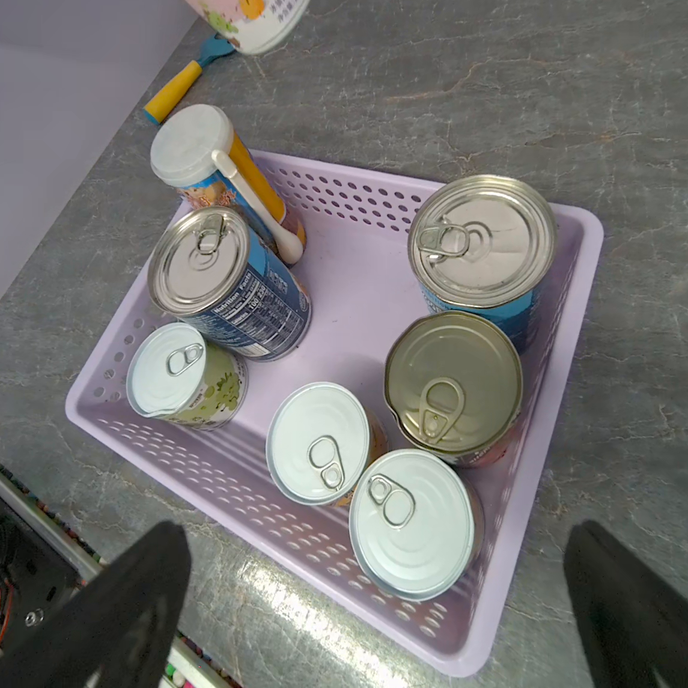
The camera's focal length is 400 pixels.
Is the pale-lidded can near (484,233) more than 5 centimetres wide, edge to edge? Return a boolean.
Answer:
true
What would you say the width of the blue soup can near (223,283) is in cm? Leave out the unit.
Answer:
8
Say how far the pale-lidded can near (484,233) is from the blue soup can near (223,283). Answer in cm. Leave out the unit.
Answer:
17
